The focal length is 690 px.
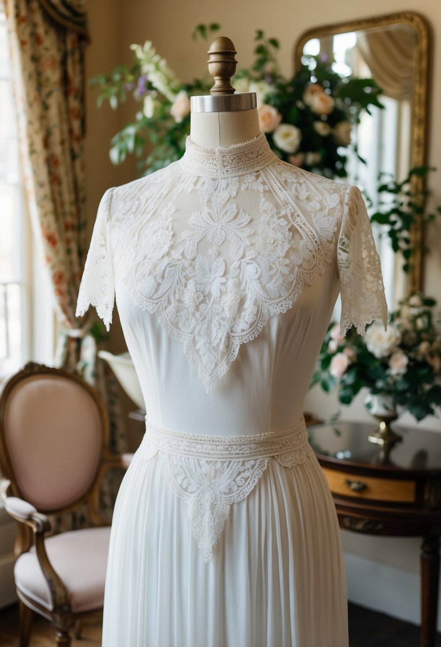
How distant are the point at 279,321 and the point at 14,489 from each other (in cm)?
154

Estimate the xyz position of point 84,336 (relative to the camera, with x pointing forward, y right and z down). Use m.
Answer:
(3.12, -0.61, 0.06)

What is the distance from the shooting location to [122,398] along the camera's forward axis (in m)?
3.59

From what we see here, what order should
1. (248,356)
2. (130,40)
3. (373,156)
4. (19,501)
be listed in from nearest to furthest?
(248,356), (19,501), (373,156), (130,40)

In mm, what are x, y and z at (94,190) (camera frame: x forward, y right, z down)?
(3418, -623, -656)

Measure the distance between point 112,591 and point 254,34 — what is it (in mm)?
2473

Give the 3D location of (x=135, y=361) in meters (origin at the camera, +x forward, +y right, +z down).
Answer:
(1.40, -0.17, 0.08)

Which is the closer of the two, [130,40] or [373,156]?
[373,156]

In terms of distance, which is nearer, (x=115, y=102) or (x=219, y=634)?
(x=219, y=634)

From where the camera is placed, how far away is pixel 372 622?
9.47 ft

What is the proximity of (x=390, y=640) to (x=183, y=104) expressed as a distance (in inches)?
87.5

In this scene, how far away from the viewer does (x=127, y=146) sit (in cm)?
286

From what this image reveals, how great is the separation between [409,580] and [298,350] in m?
2.00

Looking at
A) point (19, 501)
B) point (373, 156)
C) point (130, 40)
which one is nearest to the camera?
point (19, 501)

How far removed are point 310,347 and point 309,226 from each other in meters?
0.23

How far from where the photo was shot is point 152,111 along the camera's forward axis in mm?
2785

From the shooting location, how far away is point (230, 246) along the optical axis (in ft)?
4.18

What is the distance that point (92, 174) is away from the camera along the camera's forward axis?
3381 millimetres

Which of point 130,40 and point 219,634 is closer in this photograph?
point 219,634

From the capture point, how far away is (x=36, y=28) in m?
2.89

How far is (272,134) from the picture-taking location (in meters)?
2.57

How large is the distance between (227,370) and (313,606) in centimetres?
48

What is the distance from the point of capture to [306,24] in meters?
2.88
